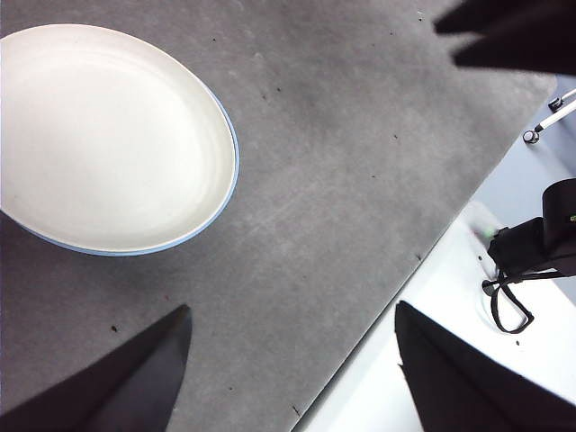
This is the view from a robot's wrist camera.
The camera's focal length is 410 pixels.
which one is more distant the spot at pixel (223,28) or the spot at pixel (300,270)
My answer is the spot at pixel (223,28).

which one is more distant the spot at pixel (530,122) or the spot at pixel (328,374)
My answer is the spot at pixel (530,122).

which one is more distant the spot at pixel (85,355) or the spot at pixel (453,288)
My answer is the spot at pixel (453,288).

Tell me how far into the scene the spot at pixel (331,202) sits, measured from the camera. Give it in centimeters.
Depth: 44.1 centimeters.

How far are the spot at pixel (85,355) and the spot at pixel (328,374) from each other? Give it in centimeters.
It's about 19.7 centimeters.

